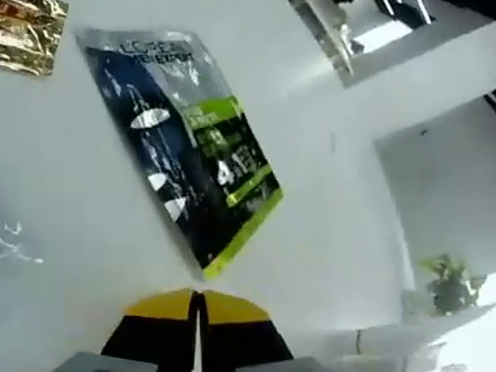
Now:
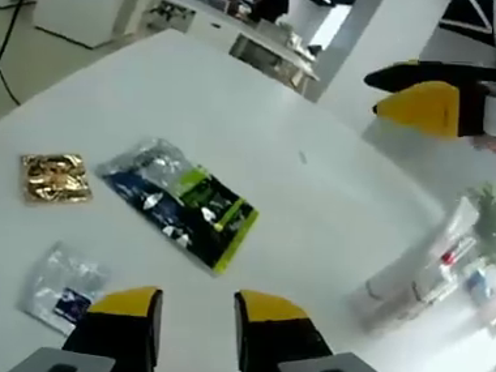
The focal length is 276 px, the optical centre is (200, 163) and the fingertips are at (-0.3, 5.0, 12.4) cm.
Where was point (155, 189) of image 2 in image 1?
[162, 103]
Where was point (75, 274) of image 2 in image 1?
out of view
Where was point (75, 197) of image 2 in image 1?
[22, 65]
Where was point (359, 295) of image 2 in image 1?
[345, 341]
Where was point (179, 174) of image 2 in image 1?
[203, 95]
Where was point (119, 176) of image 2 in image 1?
[113, 59]
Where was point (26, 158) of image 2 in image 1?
out of view
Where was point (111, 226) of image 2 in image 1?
[67, 138]
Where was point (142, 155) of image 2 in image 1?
[162, 45]
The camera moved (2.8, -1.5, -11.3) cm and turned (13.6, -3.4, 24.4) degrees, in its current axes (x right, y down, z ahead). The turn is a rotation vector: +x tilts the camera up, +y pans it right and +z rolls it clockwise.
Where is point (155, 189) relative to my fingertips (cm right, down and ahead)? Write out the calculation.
Match in image 1: (162, 103)
Lens distortion: small
Corrected for the turn = (162, 103) rotated by (-13.6, 3.4, -24.4) degrees = (171, 185)
Shift in x = 171 − 155 = 16 px
Pixels from centre = 171 − 200 = -29 px
Depth = (focal length × move right − pixels from centre × move ahead) ÷ shift = (276 × 2.8 − (-29) × (-11.3)) ÷ 16 = (772.8 − 327.7) ÷ 16 = 445.1 ÷ 16 = 27.8 cm
Right of the camera = (x − centre x) × depth ÷ focal length = (155 − 200) × 27.8 ÷ 276 = -4.5 cm
Down from the camera = (y − centre y) × depth ÷ focal length = (189 − 163) × 27.8 ÷ 276 = 2.6 cm
From the fingertips = (right, down, depth) − fingertips = (-4.5, 2.6, 27.8) − (-0.3, 5.0, 12.4) = (-4.2, -2.4, 15.4) cm
Between the fingers? no
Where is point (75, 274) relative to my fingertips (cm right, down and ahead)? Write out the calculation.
Match in image 1: out of view, so can't triangulate
Depth by eye ≈ 17.6 cm
Right of the camera ≈ -9.2 cm
Down from the camera ≈ 8.2 cm
From the fingertips = (right, down, depth) − fingertips = (-9.2, 8.2, 17.6) − (-0.3, 5.0, 12.4) = (-8.9, 3.2, 5.2) cm
Between the fingers? no
